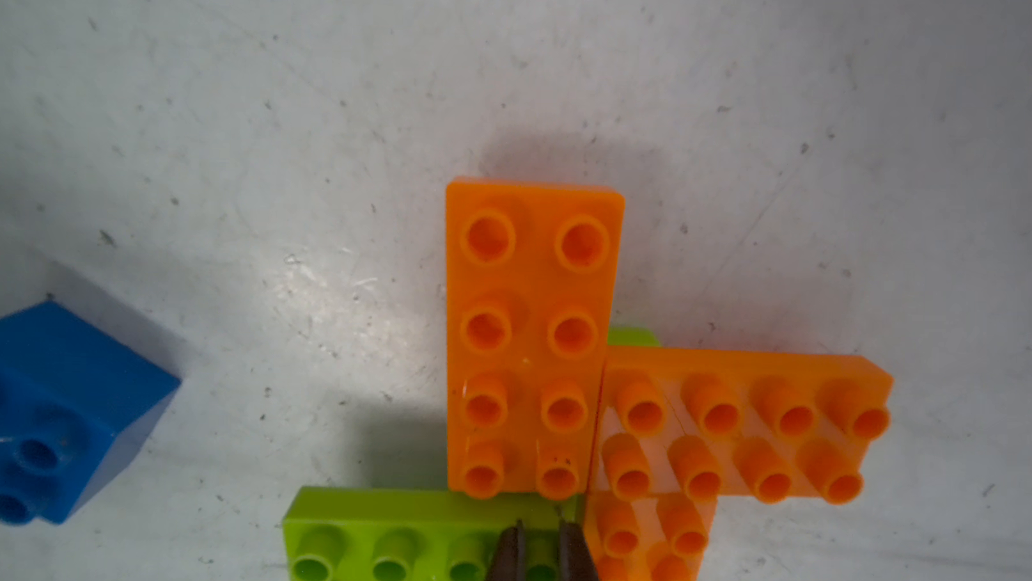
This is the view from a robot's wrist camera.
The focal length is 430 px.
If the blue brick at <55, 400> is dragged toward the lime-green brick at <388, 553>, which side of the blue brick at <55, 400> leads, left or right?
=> Right
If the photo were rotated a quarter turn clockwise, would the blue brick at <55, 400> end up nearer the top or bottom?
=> Top
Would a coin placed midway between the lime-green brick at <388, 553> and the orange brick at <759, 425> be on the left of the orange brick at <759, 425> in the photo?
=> Yes
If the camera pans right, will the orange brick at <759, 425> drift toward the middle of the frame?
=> Yes
